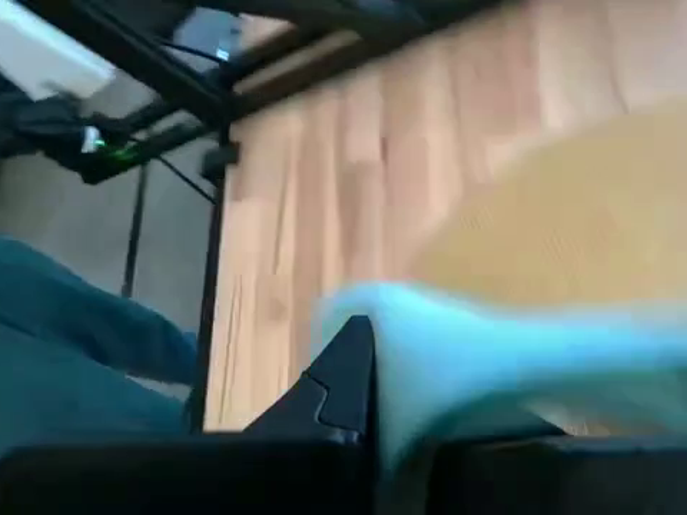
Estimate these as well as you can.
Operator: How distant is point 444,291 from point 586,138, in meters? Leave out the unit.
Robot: 0.135
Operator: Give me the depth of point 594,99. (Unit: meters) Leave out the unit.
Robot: 0.306
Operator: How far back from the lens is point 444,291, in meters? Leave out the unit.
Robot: 0.329
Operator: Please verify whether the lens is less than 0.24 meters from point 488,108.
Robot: no
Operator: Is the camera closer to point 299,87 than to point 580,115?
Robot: no
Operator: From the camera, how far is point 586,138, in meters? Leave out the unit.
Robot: 0.303
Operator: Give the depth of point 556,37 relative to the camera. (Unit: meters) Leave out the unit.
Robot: 0.331
